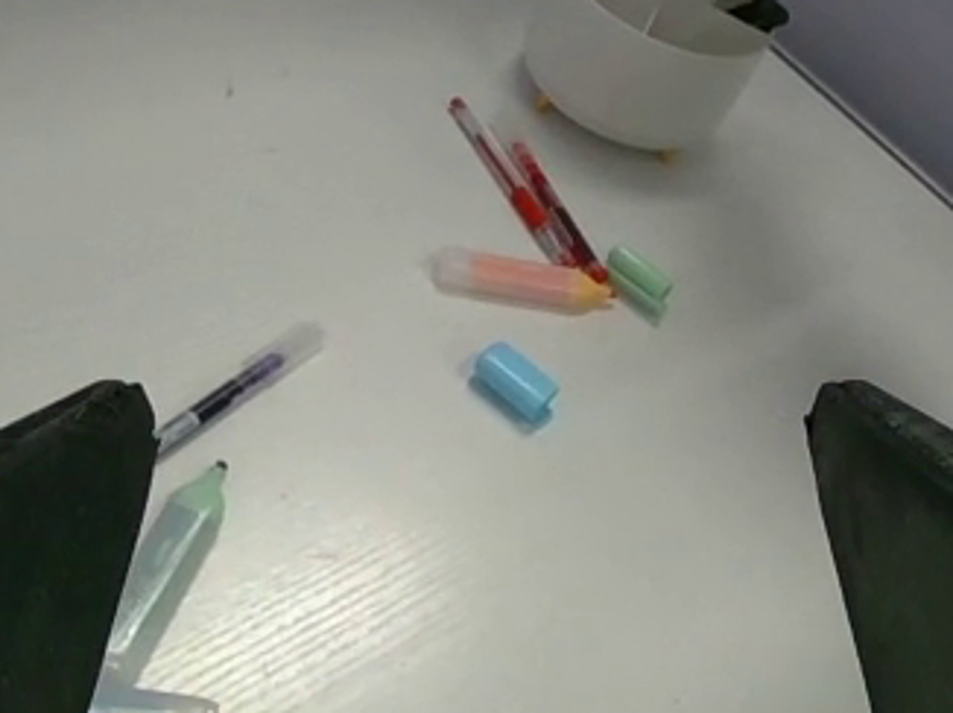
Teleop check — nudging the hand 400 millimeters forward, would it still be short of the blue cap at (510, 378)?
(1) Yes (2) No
(2)
